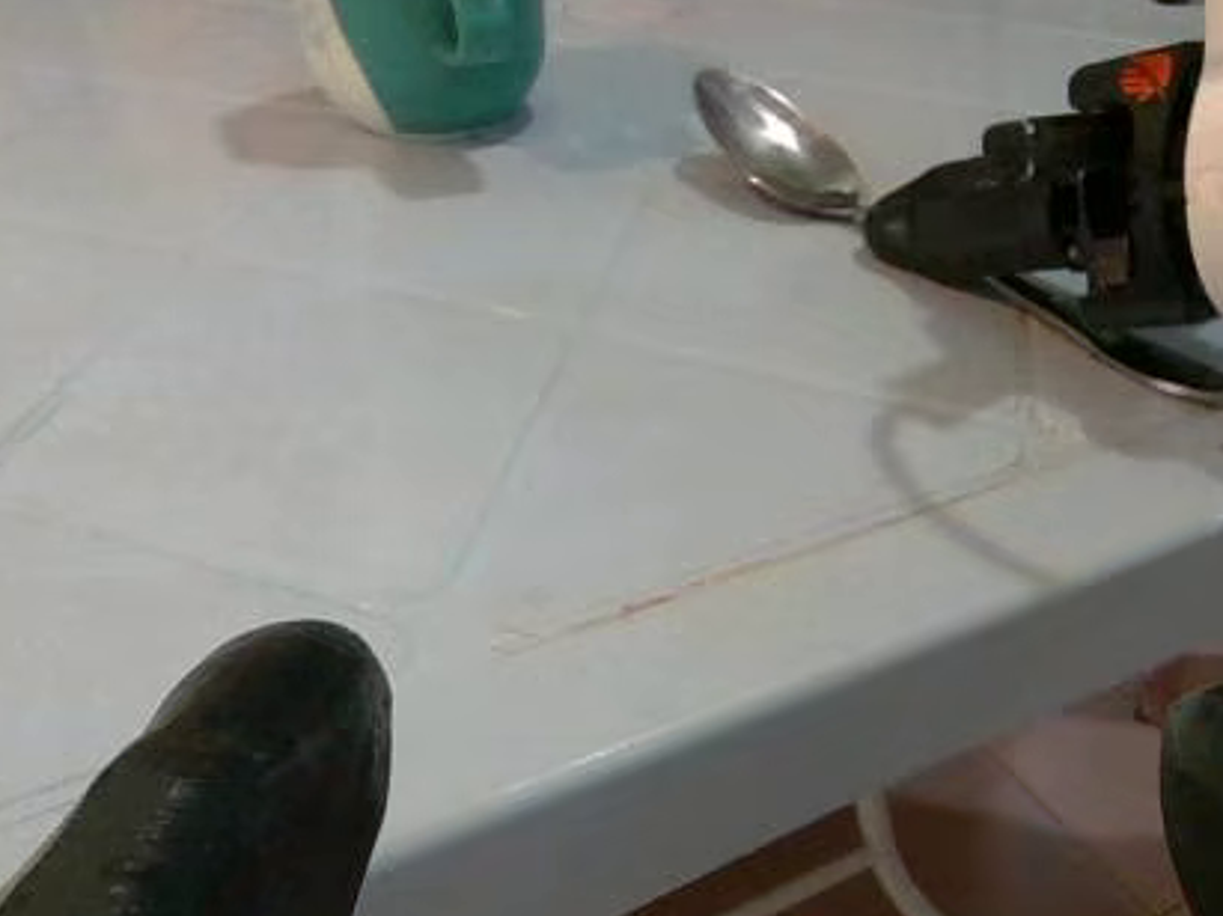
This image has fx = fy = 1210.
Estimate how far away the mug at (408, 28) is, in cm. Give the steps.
Physical size ≈ 7.4 cm
Edge pixels: (302, 28), (546, 28)
Apparent size = 546 - 302 = 244 px
Distance = focal length × physical size / apparent size = 1210 × 7.4 / 244 = 36.7 cm
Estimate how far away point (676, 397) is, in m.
0.27
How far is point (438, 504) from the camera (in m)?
0.24
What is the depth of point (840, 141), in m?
0.40
